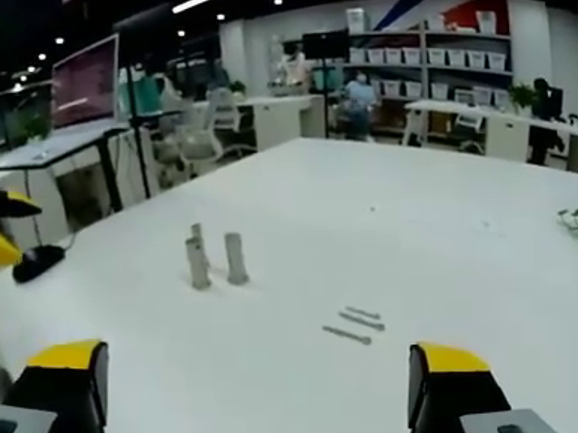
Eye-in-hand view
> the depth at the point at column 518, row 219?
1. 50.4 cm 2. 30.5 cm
1
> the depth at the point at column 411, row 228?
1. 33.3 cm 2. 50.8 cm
2
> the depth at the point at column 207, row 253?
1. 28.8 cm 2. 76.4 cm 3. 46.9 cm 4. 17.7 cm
3
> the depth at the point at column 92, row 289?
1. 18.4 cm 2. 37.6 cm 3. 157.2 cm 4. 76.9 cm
2
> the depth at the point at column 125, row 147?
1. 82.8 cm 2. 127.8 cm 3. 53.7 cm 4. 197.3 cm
4
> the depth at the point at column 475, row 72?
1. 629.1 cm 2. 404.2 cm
2
